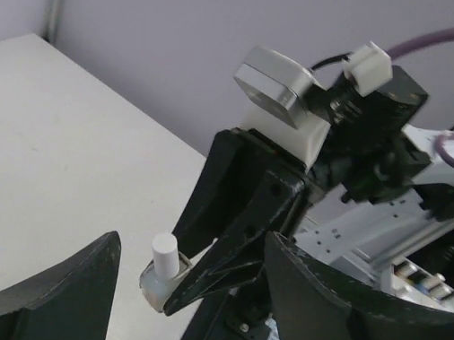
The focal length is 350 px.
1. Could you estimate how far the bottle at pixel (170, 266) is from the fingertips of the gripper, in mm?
74mm.
